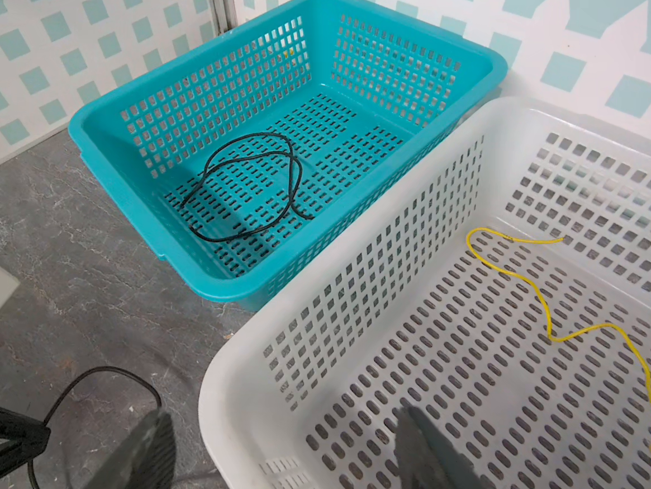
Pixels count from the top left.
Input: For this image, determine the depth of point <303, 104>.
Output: Roughly 49.7 cm
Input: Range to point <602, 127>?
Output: Roughly 31.2 cm
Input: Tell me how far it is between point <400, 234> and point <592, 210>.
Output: Roughly 17.5 cm
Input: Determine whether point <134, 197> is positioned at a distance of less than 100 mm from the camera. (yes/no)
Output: No
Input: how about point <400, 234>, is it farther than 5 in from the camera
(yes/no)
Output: Yes
